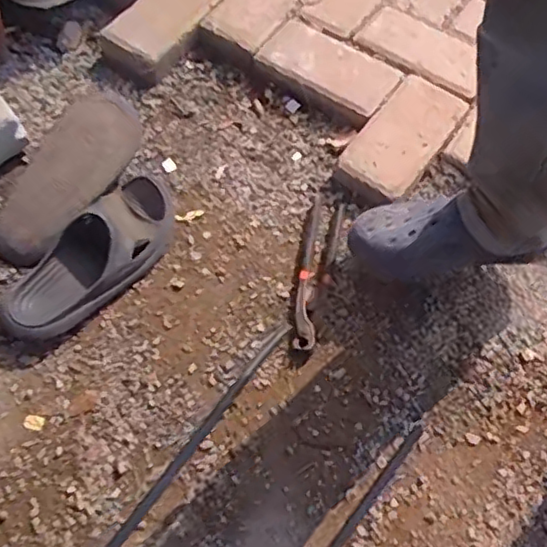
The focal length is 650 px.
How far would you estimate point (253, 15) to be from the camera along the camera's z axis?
1.042 meters

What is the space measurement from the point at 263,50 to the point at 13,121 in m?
0.387

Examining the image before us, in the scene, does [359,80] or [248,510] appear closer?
[248,510]

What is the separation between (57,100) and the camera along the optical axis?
1.004 meters

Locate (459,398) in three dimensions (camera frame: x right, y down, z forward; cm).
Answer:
(23.0, 15.5, 80.4)

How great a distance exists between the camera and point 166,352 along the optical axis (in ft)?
2.716

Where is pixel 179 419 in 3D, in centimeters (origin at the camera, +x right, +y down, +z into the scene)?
(-11.3, 17.6, 79.1)

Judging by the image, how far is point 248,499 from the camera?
0.750 metres

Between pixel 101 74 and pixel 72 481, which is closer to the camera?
pixel 72 481

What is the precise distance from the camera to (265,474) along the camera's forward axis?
763 millimetres

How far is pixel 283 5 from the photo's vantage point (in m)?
1.060

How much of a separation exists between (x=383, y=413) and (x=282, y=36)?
60.8 centimetres

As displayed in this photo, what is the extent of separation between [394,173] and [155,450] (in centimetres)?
48.3

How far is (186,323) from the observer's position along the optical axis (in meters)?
0.849

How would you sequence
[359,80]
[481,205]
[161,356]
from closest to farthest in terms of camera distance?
[481,205] → [161,356] → [359,80]

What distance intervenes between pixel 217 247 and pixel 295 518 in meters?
0.367

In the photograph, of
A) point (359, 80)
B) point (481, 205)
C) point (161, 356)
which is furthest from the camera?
point (359, 80)

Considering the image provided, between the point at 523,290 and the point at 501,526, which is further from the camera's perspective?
the point at 523,290

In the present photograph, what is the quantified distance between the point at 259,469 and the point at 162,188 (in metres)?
0.415

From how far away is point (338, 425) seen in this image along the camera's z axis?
2.589 feet

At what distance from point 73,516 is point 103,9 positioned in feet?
2.514

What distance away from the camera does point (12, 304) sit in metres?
0.809

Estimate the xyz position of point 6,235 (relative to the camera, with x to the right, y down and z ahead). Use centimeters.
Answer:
(-34.5, -4.9, 85.0)
